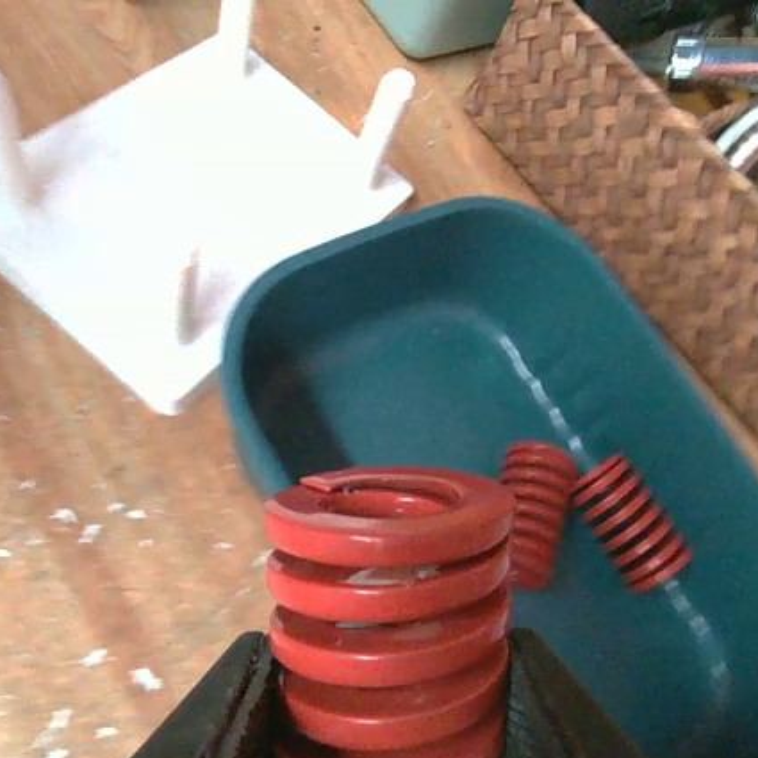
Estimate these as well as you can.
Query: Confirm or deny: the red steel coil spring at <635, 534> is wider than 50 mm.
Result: nope
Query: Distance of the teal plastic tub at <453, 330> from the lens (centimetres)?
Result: 31.5
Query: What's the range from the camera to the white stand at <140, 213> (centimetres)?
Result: 27.7
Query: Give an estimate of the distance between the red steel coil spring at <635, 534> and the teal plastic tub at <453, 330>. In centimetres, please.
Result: 11.7
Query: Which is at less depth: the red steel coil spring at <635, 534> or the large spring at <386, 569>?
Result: large spring
